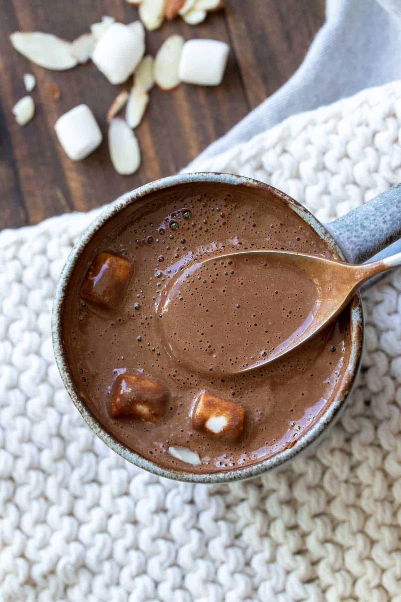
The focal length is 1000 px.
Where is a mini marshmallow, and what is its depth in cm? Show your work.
Pixel: (118, 52)
Endpoints: (108, 79), (129, 26)
Size in the image = √((129 - 108)² + (79 - 26)²) = 57 px
Physical size ≈ 1.9 cm
Depth = focal length × physical size / size in the image = 1000 × 1.9 / 57 = 33.3 cm
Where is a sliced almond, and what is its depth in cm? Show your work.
Pixel: (44, 50)
Endpoints: (9, 36), (77, 62)
Size in the image = √((77 - 9)² + (62 - 36)²) = 73 px
Physical size ≈ 2.4 cm
Depth = focal length × physical size / size in the image = 1000 × 2.4 / 73 = 32.9 cm
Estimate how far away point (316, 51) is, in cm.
31.9
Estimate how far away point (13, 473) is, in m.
0.29
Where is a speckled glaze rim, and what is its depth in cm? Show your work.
Pixel: (124, 449)
Endpoints: (104, 210), (294, 456)
Size in the image = √((294 - 104)² + (456 - 210)²) = 311 px
Physical size ≈ 7.7 cm
Depth = focal length × physical size / size in the image = 1000 × 7.7 / 311 = 24.8 cm
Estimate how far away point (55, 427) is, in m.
0.29
